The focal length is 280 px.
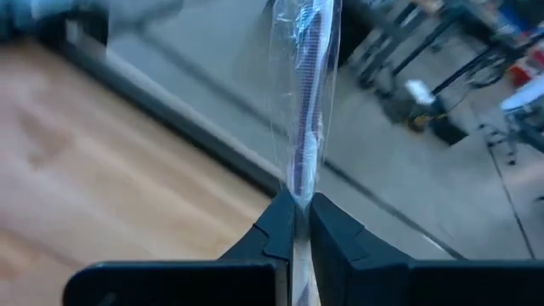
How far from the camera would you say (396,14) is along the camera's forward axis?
243.7 cm

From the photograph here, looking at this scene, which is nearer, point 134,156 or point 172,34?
point 134,156

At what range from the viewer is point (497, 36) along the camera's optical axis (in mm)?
2313

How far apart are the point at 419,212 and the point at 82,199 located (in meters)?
2.21

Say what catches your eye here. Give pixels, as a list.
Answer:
- wrapper (299, 189)
- toothbrush (306, 102)

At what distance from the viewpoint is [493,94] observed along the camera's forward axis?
410.0 cm

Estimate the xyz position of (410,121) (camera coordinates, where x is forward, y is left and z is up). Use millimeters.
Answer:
(2697, -1344, 330)

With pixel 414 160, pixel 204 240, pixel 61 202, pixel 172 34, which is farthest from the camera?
pixel 414 160

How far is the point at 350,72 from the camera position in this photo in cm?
276.5

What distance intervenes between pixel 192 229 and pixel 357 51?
2.81 metres

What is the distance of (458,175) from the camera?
2.68 m

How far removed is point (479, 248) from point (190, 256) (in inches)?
103.79

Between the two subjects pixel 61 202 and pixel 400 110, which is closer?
pixel 61 202

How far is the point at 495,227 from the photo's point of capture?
2464mm

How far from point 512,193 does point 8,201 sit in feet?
13.04

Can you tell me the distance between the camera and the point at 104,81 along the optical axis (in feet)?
0.87

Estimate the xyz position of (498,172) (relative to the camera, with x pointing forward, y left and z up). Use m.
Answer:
(3.222, -2.653, -0.197)

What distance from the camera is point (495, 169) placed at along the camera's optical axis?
323.5 cm
